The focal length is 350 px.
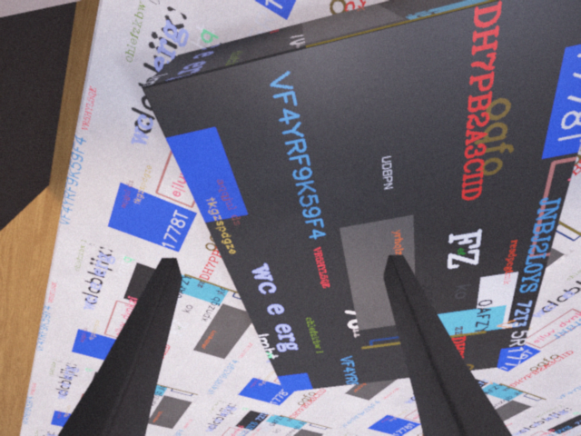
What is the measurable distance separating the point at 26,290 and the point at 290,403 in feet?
4.815

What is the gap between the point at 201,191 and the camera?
0.163 meters

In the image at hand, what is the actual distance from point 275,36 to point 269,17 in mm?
22

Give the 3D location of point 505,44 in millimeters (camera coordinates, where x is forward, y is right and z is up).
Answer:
(126, 77, 62)

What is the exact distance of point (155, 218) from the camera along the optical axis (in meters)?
0.243

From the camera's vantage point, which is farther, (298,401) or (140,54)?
(298,401)

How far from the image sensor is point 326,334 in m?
0.227

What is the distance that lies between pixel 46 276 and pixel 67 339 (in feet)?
4.210

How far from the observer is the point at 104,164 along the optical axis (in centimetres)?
21.8

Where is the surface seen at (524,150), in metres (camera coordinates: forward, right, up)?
(0.151, 0.100, 0.029)

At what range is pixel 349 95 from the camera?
13.7 centimetres

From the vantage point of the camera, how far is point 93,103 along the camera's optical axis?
195 millimetres

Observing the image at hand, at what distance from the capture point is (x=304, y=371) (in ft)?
0.829

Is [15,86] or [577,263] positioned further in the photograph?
[15,86]

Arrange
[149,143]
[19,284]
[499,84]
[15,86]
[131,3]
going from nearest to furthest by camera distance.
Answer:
[499,84], [131,3], [149,143], [15,86], [19,284]

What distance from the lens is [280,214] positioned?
17.1 cm

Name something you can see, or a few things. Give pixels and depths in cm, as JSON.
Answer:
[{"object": "box", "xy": [382, 173], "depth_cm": 15.7}]

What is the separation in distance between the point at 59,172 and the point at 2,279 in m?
0.623
